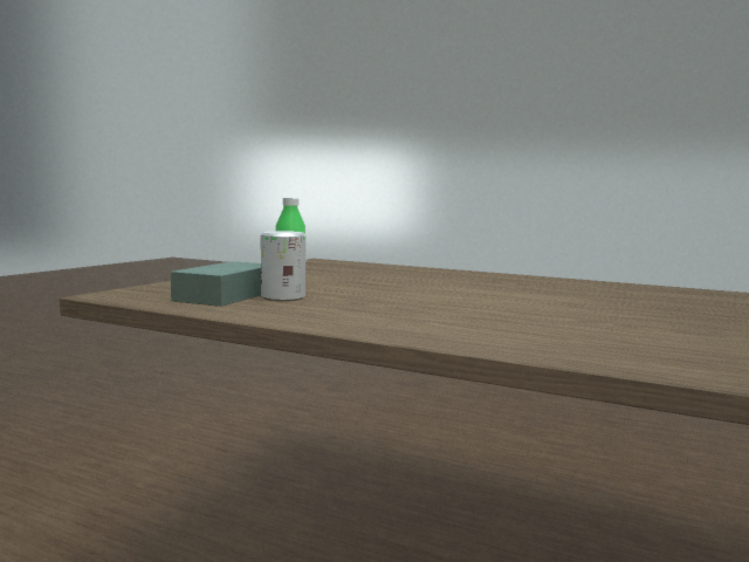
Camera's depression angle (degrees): 8°
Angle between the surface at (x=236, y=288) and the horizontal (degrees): 90°
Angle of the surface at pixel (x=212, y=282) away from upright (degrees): 0°
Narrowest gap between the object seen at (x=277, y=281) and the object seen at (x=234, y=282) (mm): 7mm
